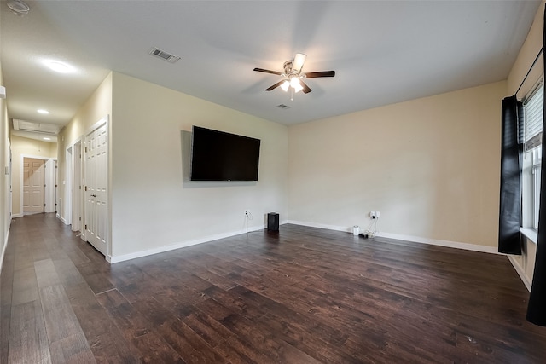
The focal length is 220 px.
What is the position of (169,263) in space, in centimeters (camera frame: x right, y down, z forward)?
(-145, 115, 315)

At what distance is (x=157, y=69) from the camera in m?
3.12

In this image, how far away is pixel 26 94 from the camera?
393cm

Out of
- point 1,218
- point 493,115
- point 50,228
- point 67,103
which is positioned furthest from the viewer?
point 50,228

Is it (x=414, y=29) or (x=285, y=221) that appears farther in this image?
(x=285, y=221)

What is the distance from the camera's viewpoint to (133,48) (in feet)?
8.59

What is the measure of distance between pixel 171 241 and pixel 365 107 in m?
4.61

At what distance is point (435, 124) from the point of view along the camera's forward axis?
411 cm

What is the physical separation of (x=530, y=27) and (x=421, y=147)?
220 centimetres

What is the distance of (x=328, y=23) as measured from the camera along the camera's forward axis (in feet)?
7.22

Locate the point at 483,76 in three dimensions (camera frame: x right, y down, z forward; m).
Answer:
(3.13, -1.57, 3.35)

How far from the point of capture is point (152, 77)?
11.0 ft

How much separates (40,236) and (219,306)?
495 cm

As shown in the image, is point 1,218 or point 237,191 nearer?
point 1,218

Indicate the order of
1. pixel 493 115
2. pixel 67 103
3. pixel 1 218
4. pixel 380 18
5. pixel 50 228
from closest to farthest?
pixel 380 18 → pixel 1 218 → pixel 493 115 → pixel 67 103 → pixel 50 228

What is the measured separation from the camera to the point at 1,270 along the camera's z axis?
2.85 m

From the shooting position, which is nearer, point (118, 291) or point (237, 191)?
point (118, 291)

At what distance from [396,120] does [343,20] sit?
3.02 meters

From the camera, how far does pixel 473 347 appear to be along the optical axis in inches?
61.7

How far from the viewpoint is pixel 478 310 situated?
6.59 ft

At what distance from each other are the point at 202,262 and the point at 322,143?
12.9 feet

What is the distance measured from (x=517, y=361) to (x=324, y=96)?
12.6 ft

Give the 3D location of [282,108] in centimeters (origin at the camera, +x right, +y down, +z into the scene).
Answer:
(21, -157, 482)
